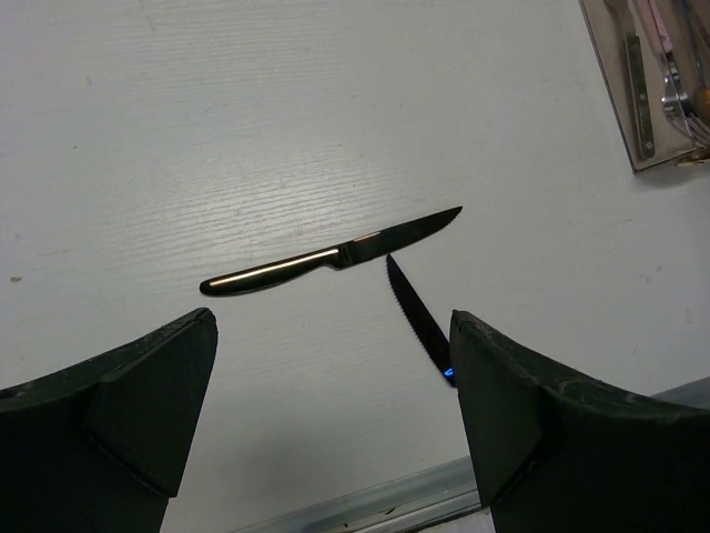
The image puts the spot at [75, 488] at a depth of 2.9 inches.
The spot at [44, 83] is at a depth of 12.4 inches.
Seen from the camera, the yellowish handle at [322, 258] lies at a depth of 13.3 inches.
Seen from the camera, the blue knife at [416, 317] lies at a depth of 13.7 inches.
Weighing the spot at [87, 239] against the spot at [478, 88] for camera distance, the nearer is the spot at [87, 239].
